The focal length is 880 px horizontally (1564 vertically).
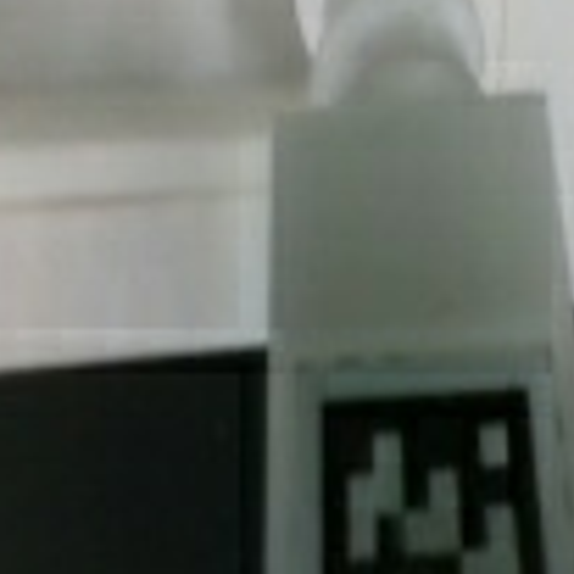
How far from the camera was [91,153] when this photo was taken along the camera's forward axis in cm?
18.6

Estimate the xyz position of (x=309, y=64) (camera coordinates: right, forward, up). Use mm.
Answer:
(5, 208, 29)

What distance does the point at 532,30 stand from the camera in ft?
0.59

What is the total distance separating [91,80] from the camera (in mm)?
209

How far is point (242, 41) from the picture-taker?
206 mm

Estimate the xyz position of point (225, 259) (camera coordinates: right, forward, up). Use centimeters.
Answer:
(-1.3, 19.0, 0.3)

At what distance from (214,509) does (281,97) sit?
0.07 meters

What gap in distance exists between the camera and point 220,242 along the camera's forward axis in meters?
0.19

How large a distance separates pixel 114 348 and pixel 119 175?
22 millimetres

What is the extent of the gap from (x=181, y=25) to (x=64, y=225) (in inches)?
1.50

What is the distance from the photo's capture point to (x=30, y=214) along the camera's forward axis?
189 millimetres

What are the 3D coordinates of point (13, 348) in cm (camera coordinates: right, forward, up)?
(-5.7, 19.4, -0.8)

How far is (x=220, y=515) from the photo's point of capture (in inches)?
9.37

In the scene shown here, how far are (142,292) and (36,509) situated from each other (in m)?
0.07

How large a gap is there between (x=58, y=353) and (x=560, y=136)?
11.0 centimetres

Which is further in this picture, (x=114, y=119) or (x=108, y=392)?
(x=108, y=392)

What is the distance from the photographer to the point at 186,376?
0.23 metres

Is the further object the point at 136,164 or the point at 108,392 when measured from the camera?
the point at 108,392

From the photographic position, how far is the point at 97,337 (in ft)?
0.64
